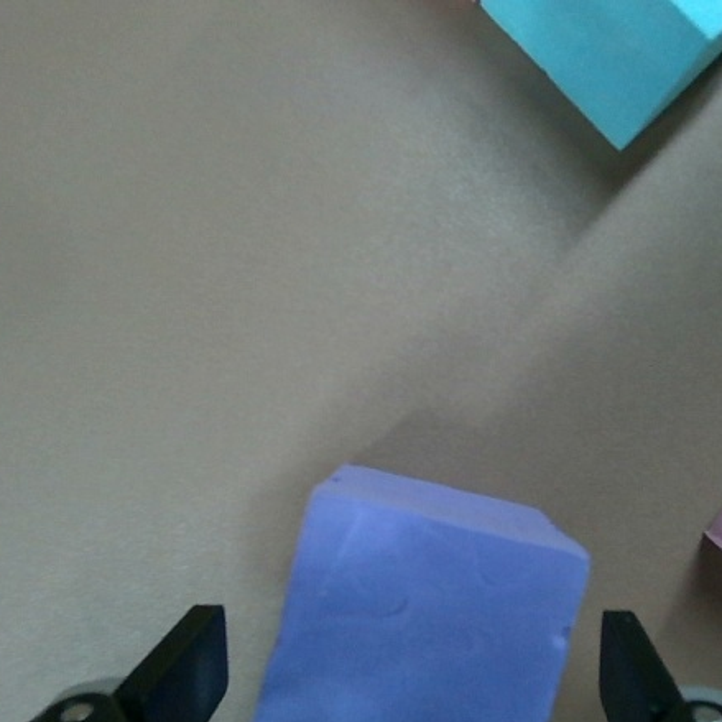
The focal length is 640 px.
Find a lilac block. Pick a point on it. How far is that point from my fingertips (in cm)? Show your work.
Where the fingertips would meet: pixel (414, 642), depth ≈ 16.4 cm
Lilac block: pixel (413, 670), depth ≈ 12.8 cm
Forward = object depth − fingertip depth = 12.8 − 16.4 = -3.6 cm
Right of the fingertips ≈ 0.2 cm
Down from the fingertips ≈ -0.8 cm
Distance = √(forward² + right² + down²) = √((-3.6)² + 0.2² + (-0.8)²) = 3.7 cm
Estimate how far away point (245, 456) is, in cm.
18.6
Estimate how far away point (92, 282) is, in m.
0.183
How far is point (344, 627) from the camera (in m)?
0.127
